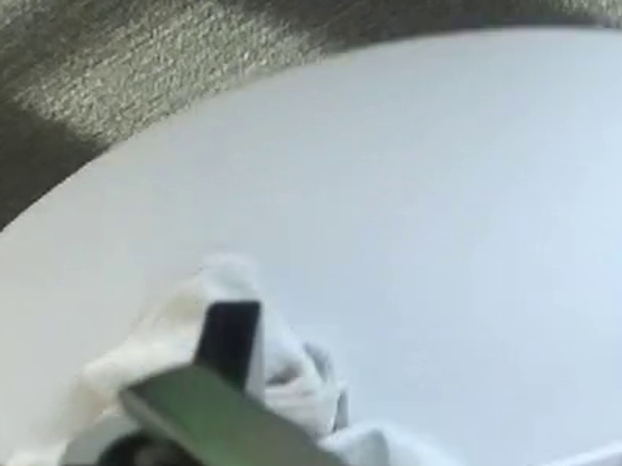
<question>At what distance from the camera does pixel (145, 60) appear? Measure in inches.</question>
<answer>Approximately 56.0in.</answer>
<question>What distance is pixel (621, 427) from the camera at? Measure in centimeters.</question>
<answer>Roughly 69.1cm from the viewpoint.</answer>
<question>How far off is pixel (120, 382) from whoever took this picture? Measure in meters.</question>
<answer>Pixel (120, 382) sits about 0.689m away.</answer>
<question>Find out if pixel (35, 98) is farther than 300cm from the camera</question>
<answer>No.</answer>
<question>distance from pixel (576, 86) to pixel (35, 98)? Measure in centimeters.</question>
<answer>Just about 93.9cm.</answer>
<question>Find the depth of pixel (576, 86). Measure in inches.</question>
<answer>It's 26.0in away.</answer>
